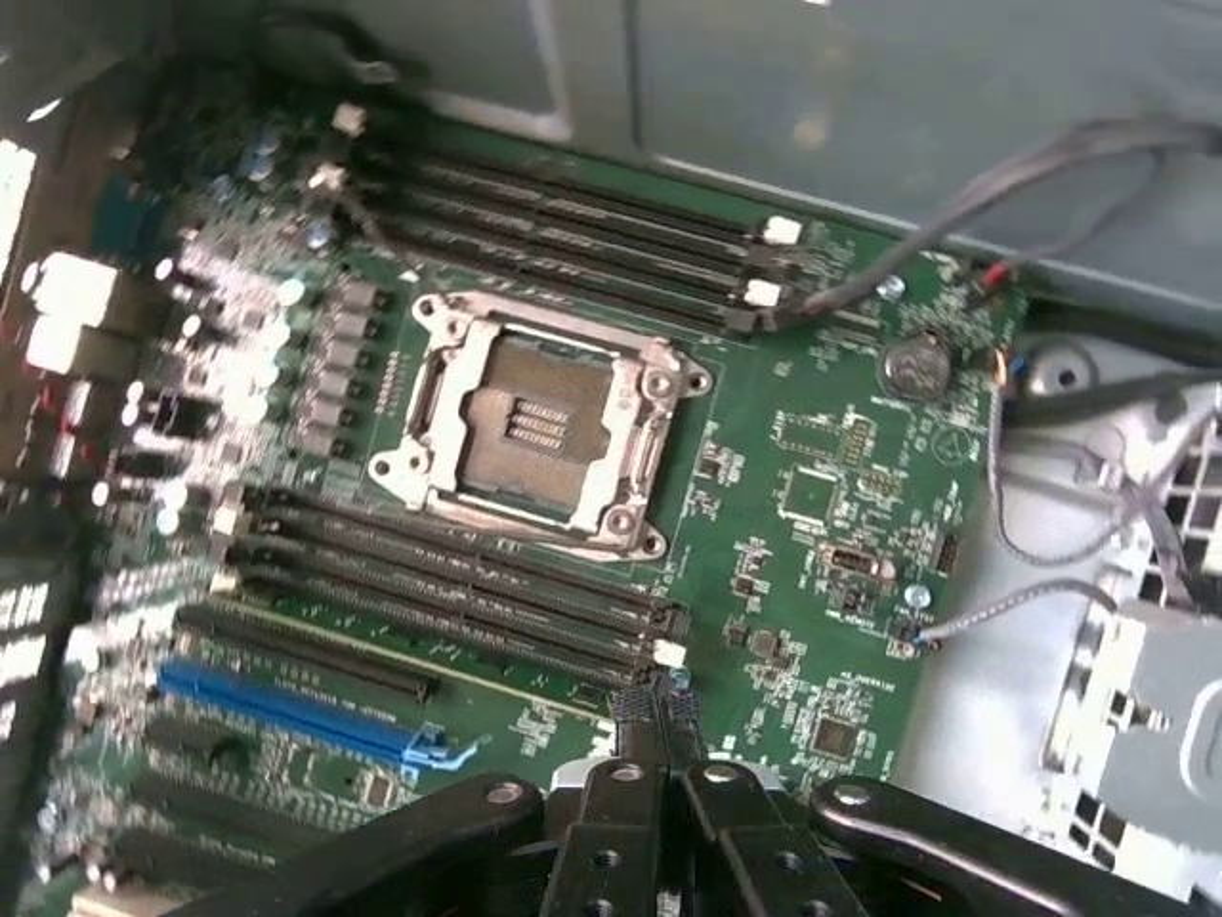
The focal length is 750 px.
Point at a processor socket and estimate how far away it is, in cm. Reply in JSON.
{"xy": [541, 409], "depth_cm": 25.1}
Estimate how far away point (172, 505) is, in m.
0.25
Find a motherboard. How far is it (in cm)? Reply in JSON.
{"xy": [464, 469], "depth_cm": 25.0}
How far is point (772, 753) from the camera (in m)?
0.25
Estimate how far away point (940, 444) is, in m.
0.24
